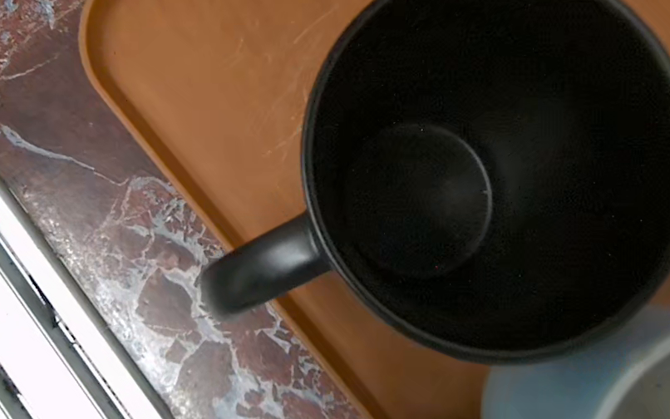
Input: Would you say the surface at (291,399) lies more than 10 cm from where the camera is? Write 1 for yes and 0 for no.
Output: 1
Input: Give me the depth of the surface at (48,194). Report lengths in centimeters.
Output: 22.8 cm
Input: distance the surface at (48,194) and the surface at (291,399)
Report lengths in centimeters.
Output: 12.9 cm
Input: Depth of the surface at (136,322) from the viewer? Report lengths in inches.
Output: 8.9 in
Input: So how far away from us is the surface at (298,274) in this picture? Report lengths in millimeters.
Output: 141 mm
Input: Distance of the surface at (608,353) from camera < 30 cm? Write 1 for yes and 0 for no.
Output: 1
